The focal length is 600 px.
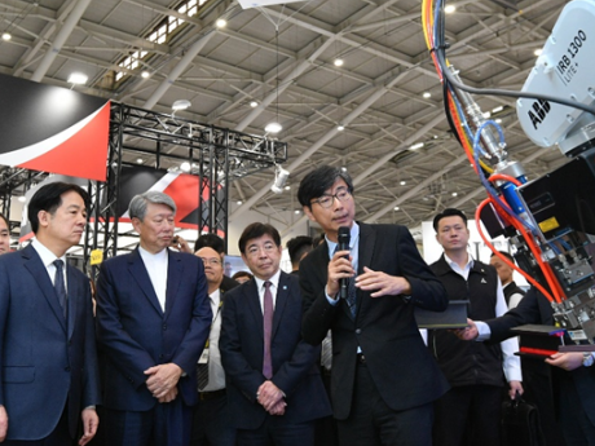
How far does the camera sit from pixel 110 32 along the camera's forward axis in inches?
465

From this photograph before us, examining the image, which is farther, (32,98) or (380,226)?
(32,98)

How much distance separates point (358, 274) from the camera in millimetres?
2236

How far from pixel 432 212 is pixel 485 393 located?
20704 mm

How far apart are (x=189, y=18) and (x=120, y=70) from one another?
2.35m

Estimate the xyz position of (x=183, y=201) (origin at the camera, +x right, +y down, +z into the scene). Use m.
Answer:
(-1.91, -0.36, 9.97)

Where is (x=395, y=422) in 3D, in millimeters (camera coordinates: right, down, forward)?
(330, 673, 2005)

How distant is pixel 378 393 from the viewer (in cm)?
206

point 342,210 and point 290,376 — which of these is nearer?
point 342,210

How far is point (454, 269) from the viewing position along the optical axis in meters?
3.24

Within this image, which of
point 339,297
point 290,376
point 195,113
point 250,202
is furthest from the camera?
point 250,202

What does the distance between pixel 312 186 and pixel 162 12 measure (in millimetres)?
9960

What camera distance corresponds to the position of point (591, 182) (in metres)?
0.97

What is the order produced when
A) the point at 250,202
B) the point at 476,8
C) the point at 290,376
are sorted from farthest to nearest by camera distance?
the point at 250,202
the point at 476,8
the point at 290,376

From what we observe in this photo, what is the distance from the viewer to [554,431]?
332 cm

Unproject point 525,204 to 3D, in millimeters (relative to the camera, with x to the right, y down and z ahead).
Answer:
(427, -33, 1116)

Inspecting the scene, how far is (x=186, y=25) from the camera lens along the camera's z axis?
11784 mm

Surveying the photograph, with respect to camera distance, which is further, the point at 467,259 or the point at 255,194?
the point at 255,194

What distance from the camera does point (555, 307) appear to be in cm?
117

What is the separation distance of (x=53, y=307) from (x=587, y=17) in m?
2.01

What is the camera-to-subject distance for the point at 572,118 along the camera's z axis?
1058mm

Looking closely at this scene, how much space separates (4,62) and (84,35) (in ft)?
6.84

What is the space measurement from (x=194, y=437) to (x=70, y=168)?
3386 millimetres
